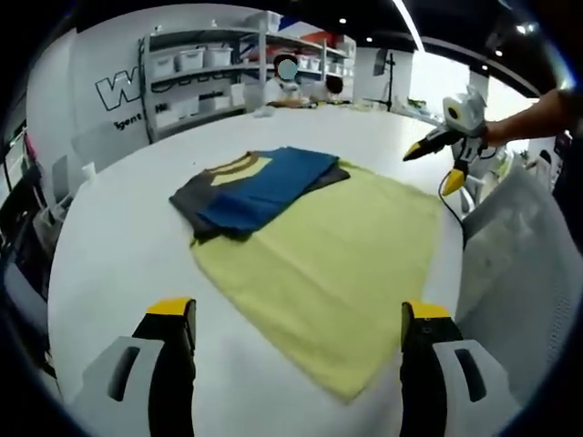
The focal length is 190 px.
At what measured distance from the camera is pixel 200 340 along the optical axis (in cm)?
13.3

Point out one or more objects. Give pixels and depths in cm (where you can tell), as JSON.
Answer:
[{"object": "folded garment", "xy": [260, 187], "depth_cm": 32.5}, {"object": "round white table", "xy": [118, 255]}, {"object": "yellow template cloth", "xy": [337, 264], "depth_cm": 20.5}]

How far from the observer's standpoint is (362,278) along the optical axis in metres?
0.190

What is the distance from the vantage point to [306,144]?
0.529m

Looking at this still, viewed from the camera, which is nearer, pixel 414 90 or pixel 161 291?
pixel 161 291

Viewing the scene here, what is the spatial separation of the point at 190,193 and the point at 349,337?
32.8cm

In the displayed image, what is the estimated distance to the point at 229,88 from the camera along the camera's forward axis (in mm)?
1959

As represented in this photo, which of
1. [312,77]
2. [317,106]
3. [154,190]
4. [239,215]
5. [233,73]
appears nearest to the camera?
[239,215]

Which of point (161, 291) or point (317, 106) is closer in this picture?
point (161, 291)

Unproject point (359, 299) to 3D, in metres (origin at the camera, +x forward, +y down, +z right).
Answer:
(0.170, 0.079, 0.063)

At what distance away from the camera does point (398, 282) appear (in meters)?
0.182

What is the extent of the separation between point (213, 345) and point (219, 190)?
0.836ft

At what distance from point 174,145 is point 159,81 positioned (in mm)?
1488

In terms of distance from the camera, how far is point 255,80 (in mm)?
2516

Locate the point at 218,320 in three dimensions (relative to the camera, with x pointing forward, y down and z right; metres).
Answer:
(0.152, 0.095, -0.072)

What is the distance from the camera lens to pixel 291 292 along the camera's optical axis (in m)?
0.178

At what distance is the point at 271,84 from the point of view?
139.2 centimetres

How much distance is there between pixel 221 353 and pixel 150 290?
0.378ft
